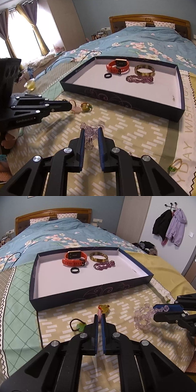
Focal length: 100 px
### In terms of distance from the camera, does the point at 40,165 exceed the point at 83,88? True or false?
False.

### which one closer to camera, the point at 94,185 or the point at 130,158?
point at 130,158

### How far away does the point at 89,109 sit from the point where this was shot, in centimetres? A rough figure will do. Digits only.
20

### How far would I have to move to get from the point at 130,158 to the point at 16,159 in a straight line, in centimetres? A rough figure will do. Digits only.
23

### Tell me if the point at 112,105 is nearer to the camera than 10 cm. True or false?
False.

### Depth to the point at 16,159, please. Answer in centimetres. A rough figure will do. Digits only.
13

